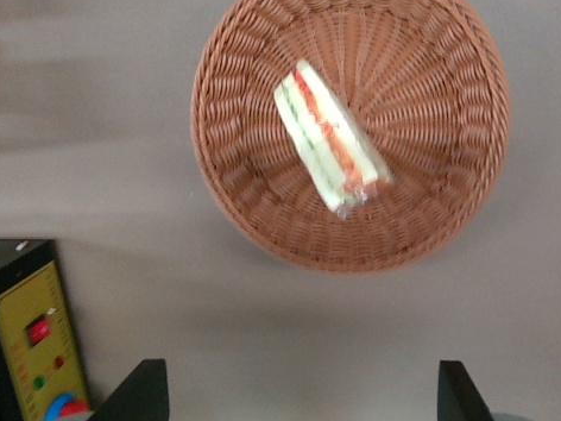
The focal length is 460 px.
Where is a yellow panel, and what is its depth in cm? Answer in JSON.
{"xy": [27, 344], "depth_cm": 48.5}
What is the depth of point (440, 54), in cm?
43.8
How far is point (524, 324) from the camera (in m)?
0.55
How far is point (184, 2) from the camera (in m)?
0.45
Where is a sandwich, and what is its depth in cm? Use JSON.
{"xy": [327, 142], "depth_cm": 38.7}
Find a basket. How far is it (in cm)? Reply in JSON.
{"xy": [434, 71], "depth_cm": 44.3}
